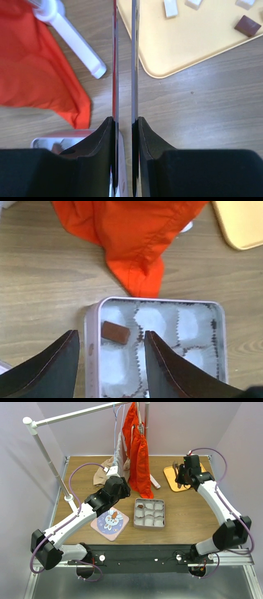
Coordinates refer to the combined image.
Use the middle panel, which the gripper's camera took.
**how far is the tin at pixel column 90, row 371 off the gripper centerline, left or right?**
3.3cm left

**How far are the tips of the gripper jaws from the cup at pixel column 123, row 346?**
approx. 21.3cm

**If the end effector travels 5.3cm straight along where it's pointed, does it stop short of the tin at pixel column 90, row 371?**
yes

